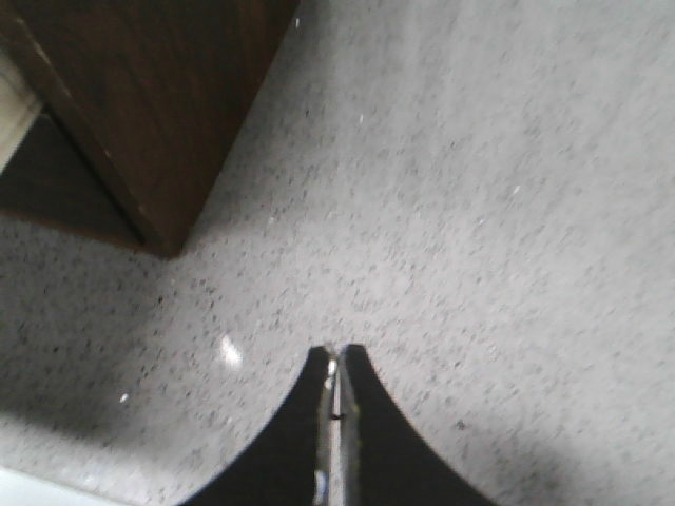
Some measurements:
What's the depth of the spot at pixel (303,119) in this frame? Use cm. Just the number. 32.9
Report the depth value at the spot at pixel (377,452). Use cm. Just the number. 7.5
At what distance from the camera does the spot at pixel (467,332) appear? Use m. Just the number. 0.262
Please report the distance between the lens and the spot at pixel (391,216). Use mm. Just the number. 295
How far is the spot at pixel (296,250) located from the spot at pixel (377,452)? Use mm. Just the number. 214
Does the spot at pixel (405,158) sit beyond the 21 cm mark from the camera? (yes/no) Yes.
